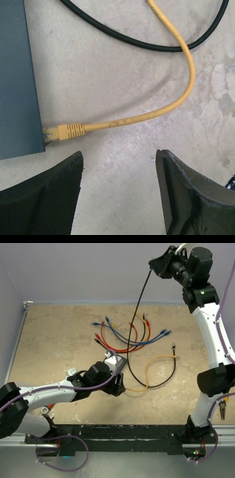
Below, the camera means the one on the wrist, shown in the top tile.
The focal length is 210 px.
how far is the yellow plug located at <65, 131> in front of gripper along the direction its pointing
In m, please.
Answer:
0.028m
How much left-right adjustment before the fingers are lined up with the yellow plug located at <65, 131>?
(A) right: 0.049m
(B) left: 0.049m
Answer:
B
